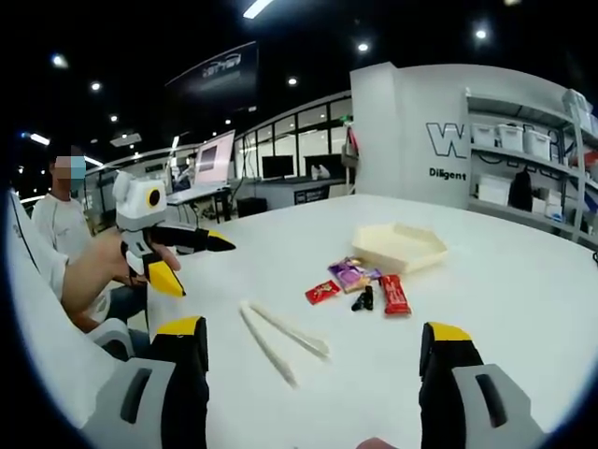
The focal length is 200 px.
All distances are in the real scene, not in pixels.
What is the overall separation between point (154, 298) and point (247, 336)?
0.202 meters

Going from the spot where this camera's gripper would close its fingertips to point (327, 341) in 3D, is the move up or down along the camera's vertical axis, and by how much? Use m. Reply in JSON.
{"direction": "down", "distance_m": 0.063}

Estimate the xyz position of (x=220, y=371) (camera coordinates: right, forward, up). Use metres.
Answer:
(-0.091, 0.148, -0.139)

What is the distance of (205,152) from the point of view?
0.826 m

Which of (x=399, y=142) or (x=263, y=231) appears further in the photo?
(x=399, y=142)

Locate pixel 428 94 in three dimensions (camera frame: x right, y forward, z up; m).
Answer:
(1.547, 1.790, 1.850)

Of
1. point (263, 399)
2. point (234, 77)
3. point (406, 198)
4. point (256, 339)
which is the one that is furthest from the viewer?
point (406, 198)

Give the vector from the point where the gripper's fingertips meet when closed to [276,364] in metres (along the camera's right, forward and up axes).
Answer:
(-0.047, 0.037, -0.075)

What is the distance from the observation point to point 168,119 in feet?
2.212

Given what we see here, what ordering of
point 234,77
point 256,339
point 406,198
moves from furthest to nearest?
point 406,198 → point 234,77 → point 256,339

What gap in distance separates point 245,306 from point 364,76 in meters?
3.104

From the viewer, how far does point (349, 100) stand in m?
3.005

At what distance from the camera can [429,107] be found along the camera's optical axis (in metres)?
1.867

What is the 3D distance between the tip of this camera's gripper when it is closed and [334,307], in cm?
13.0

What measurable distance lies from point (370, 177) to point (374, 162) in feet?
0.722

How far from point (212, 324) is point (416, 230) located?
45.8 cm

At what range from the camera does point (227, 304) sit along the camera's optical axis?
0.256 metres

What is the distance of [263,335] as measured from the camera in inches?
8.00

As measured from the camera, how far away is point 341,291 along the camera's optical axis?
0.282m

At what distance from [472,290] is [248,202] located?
2.599 metres

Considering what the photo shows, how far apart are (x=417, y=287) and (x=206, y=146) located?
3.343ft

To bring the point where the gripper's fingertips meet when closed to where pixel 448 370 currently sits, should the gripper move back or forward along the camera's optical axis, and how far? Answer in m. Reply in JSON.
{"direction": "back", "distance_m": 0.080}

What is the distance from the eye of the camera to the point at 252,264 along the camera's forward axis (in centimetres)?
37.9

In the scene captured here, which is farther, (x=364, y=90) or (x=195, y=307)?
(x=364, y=90)

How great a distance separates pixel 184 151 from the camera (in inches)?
157.57

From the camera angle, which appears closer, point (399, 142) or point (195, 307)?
point (195, 307)

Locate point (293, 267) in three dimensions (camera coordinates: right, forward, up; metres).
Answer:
(-0.033, 0.362, -0.062)
